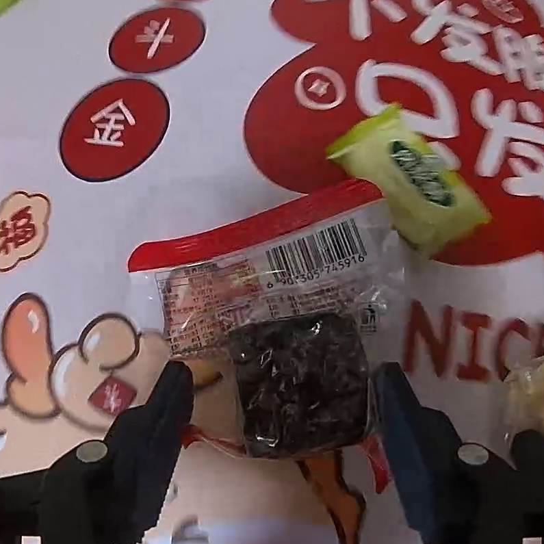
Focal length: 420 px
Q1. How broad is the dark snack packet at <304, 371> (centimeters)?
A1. 3.7 cm

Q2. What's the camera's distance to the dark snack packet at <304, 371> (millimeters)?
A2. 115 mm

